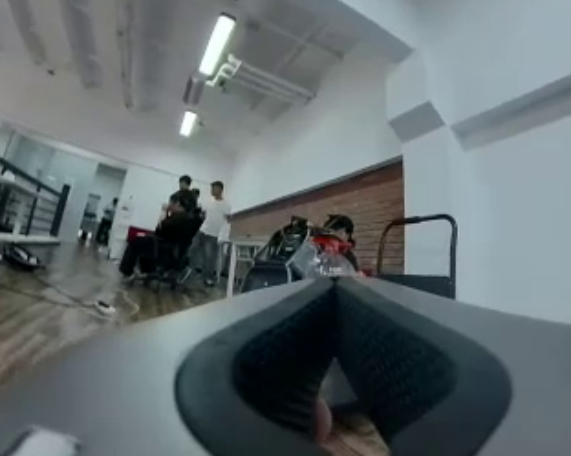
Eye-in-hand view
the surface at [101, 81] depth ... 1891.0 cm.
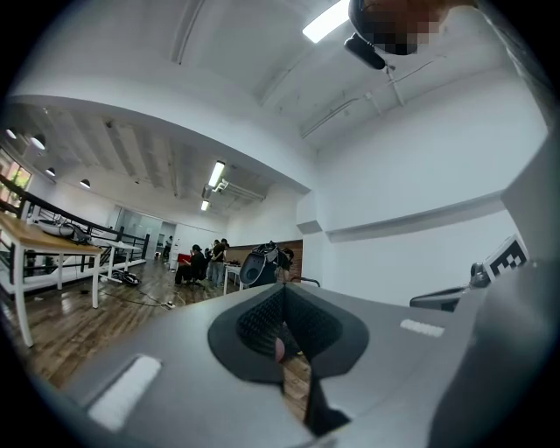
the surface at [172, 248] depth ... 1770.0 cm.
